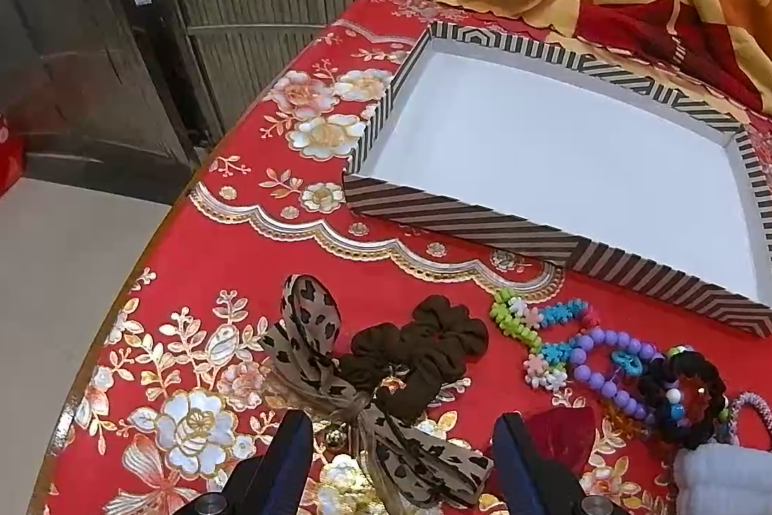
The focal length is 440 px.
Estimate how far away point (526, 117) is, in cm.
33.0
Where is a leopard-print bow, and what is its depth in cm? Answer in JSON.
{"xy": [407, 462], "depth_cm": 20.4}
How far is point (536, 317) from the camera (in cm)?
24.0
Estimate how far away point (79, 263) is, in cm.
124.2
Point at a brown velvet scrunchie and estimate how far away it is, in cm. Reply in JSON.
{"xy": [435, 343], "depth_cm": 22.3}
